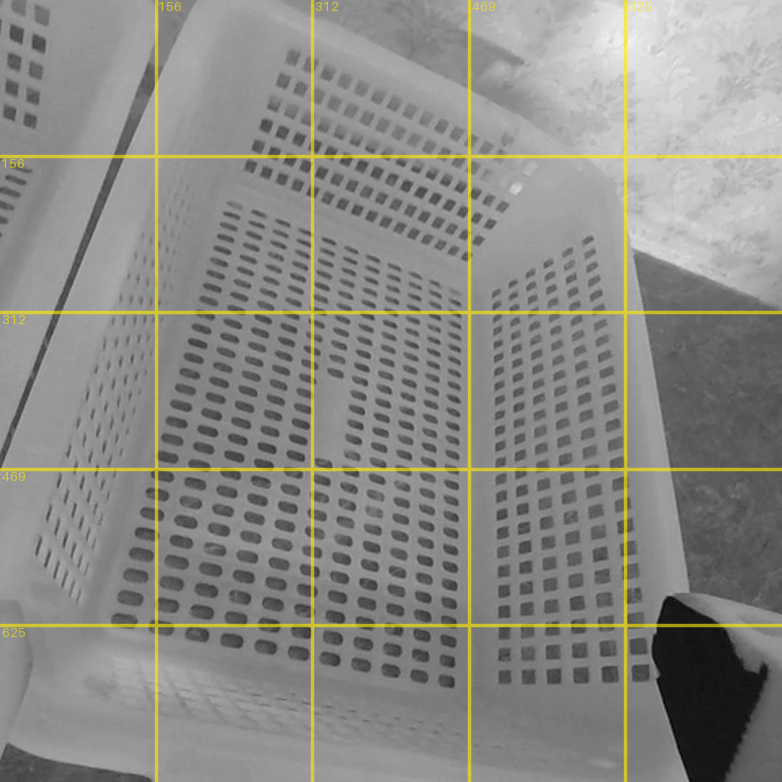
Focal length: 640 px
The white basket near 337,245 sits 13.5 in from the gripper's fingertips.
